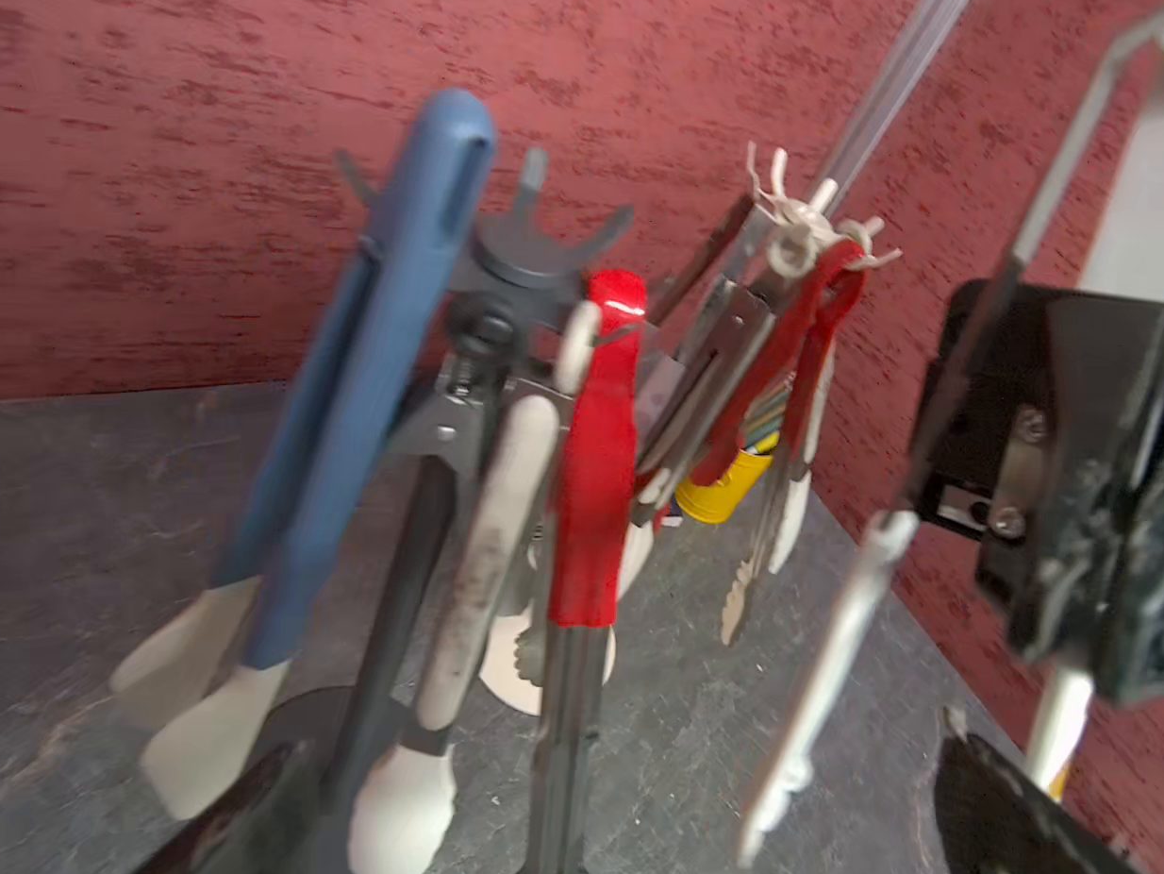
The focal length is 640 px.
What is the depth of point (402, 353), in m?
0.159
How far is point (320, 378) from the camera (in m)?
0.167
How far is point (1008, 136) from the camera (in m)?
0.712
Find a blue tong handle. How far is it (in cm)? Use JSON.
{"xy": [354, 374], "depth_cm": 15.8}
